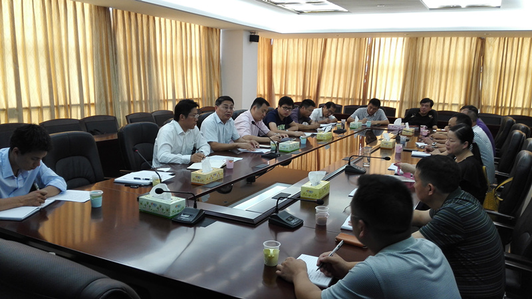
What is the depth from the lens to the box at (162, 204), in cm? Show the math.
Opposite edges: (138, 203), (185, 207)
Physical size parallel to the image plane: about 26.7 cm
Size in the image = sqrt((185 - 138)^2 + (207 - 203)^2) = 47 px
Focal length: about 390 px
Depth = focal length * physical size / size in the image = 390 * 26.7 / 47 = 221.6 cm
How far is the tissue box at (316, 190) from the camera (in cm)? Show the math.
Opposite edges: (300, 190), (329, 189)
Physical size parallel to the image plane: about 18.1 cm
Size in the image = sqrt((329 - 300)^2 + (190 - 189)^2) = 29 px
Depth = focal length * physical size / size in the image = 390 * 18.1 / 29 = 243.4 cm
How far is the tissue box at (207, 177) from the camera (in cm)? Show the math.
Opposite edges: (190, 178), (223, 175)
Physical size parallel to the image plane: about 23.0 cm
Size in the image = sqrt((223 - 190)^2 + (178 - 175)^2) = 33 px
Depth = focal length * physical size / size in the image = 390 * 23.0 / 33 = 271.8 cm
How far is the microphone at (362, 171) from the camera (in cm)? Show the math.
Opposite edges: (348, 158), (390, 160)
Physical size parallel to the image plane: about 36.5 cm
Size in the image = sqrt((390 - 348)^2 + (160 - 158)^2) = 42 px
Depth = focal length * physical size / size in the image = 390 * 36.5 / 42 = 338.9 cm
